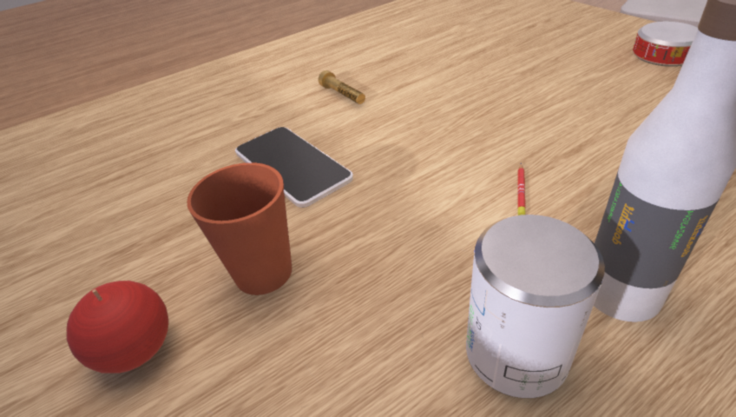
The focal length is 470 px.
How far back from the lens is the phone seen at 296,165? Roughly is fine. Don't use digits. Answer: Five hundred forty-six millimetres.
Report the depth value at the cup seen at 251,236. Roughly is fine. Don't use digits. Answer: Three hundred sixty millimetres.
How far is the surface at 330,307 from me, looking through this camera? Roughly is fine. Don't use digits. Answer: Three hundred ninety-nine millimetres.
